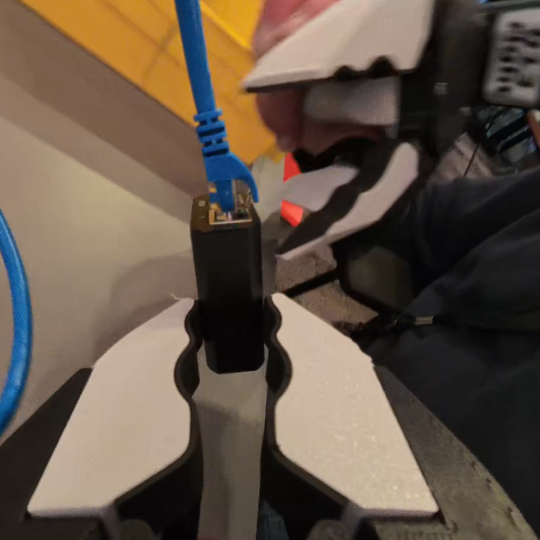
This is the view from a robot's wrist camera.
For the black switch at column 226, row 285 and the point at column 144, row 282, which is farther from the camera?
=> the point at column 144, row 282
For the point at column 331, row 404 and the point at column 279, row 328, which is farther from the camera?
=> the point at column 279, row 328
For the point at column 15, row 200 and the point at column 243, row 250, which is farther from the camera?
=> the point at column 15, row 200
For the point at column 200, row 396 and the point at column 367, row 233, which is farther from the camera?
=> the point at column 367, row 233
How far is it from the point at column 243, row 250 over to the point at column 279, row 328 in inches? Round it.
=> roughly 1 in
